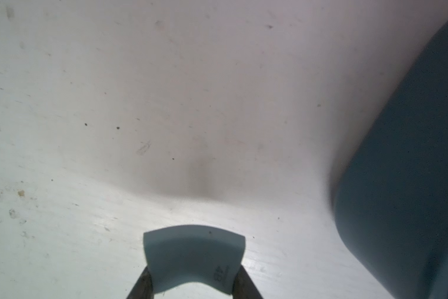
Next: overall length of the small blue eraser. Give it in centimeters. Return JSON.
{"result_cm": 4.2}

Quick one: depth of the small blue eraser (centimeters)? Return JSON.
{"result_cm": 8.7}

